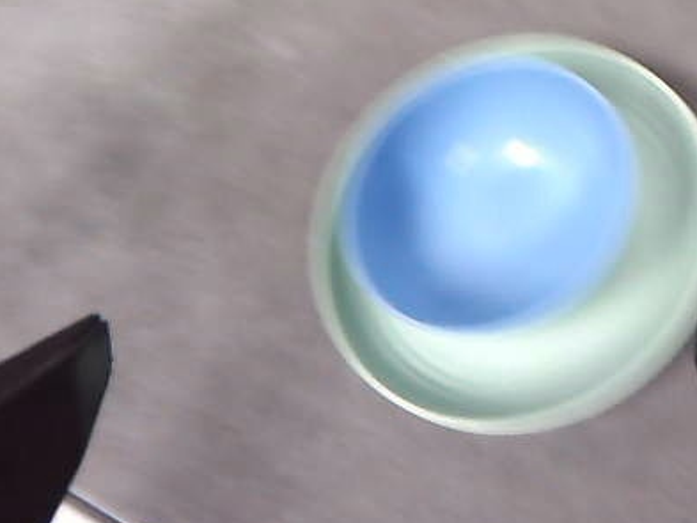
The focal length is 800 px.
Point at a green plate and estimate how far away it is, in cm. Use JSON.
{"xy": [543, 374], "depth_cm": 36.8}
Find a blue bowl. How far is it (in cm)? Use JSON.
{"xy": [488, 197], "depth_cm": 41.9}
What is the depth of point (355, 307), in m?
0.413
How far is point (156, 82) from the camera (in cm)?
57.4
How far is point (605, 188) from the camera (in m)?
0.378
